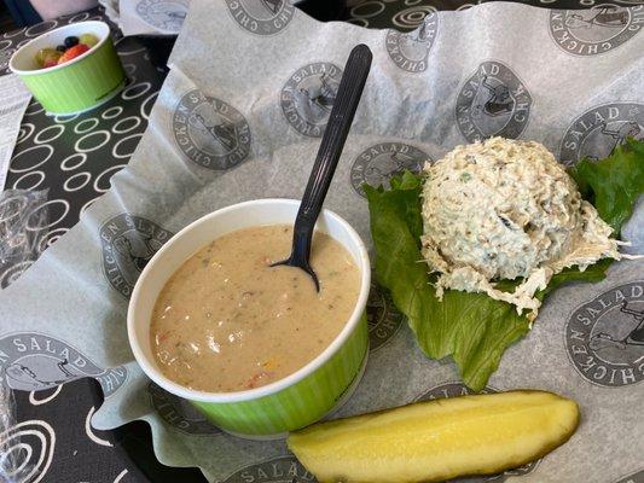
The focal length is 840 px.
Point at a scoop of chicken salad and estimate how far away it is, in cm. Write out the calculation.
Location: (506, 220)
Edge pixels: (424, 201), (618, 246)
Size in the image = √((618 − 424)² + (246 − 201)²) = 199 px
Real size ≈ 9.9 cm
Distance from the camera = focal length × real size / size in the image = 840 × 9.9 / 199 = 41.8 cm
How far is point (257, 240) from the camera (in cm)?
43.7
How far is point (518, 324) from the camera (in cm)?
41.2
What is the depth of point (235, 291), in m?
0.408
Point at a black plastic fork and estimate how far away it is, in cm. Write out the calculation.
Location: (328, 157)
Edge pixels: (294, 266), (361, 44)
Size in the image = √((361 − 294)² + (266 − 44)²) = 232 px
Real size ≈ 11.6 cm
Distance from the camera = focal length × real size / size in the image = 840 × 11.6 / 232 = 42.0 cm
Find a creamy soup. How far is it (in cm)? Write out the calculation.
Location: (251, 309)
Edge pixels: (155, 350), (355, 266)
Size in the image = √((355 − 155)² + (350 − 266)²) = 217 px
Real size ≈ 10.3 cm
Distance from the camera = focal length × real size / size in the image = 840 × 10.3 / 217 = 39.9 cm
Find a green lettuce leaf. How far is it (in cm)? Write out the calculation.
Location: (466, 310)
Edge pixels: (396, 306), (643, 187)
Size in the image = √((643 − 396)² + (306 − 187)²) = 274 px
Real size ≈ 13.8 cm
Distance from the camera = focal length × real size / size in the image = 840 × 13.8 / 274 = 42.3 cm
